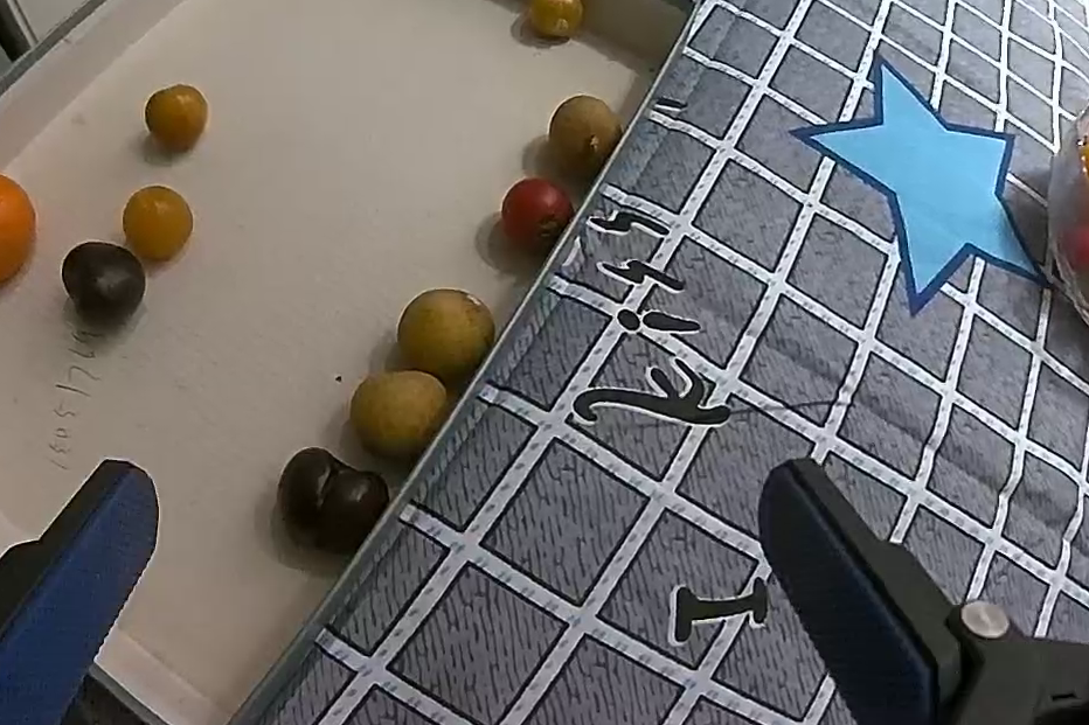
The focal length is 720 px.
Depth of the dark plum from the viewer? Answer in centimetres.

17cm

what depth is the tray at
Answer in centimetres.

16cm

